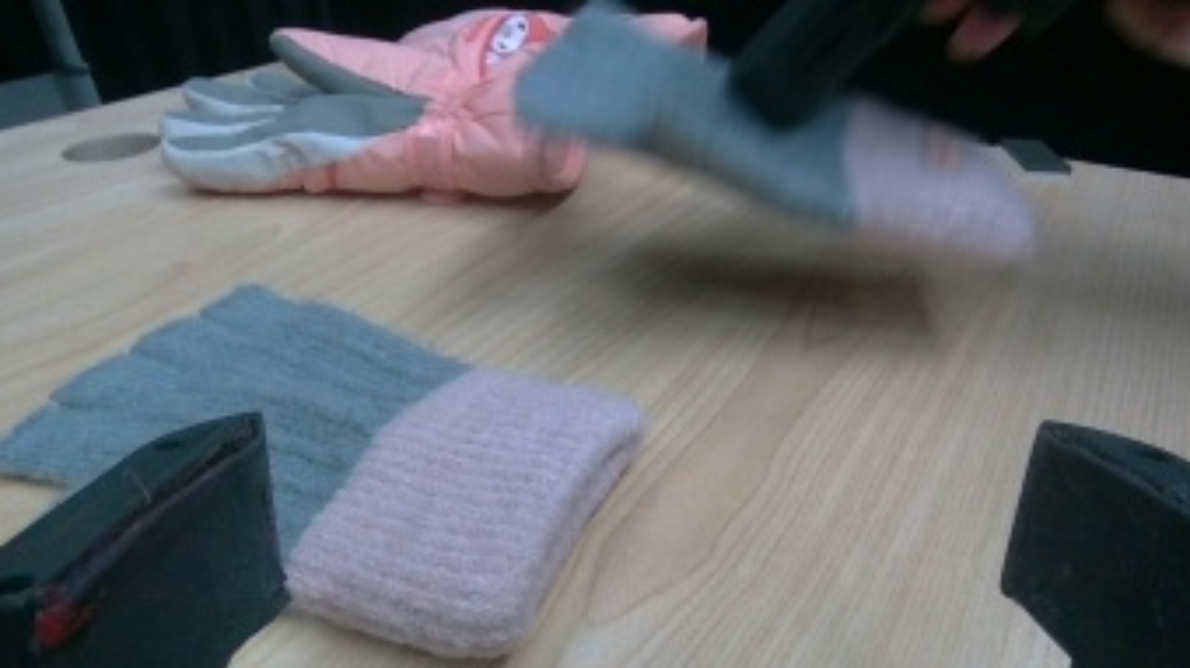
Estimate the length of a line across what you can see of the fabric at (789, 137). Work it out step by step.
True size ≈ 15.6 cm
Edge pixels: (545, 56), (1030, 218)
Size in pixels = √((1030 − 545)² + (218 − 56)²) = 511 px
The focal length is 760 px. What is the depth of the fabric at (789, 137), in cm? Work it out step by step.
Depth = focal length × true size ÷ size in pixels = 760 × 15.6 ÷ 511 = 23.2 cm
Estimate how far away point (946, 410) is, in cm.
21.5
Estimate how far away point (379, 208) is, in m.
0.34
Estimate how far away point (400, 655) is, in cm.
15.2
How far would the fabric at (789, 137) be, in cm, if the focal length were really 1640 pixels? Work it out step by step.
Depth = focal length × true size ÷ size in pixels = 1640 × 15.6 ÷ 511 = 50.1 cm
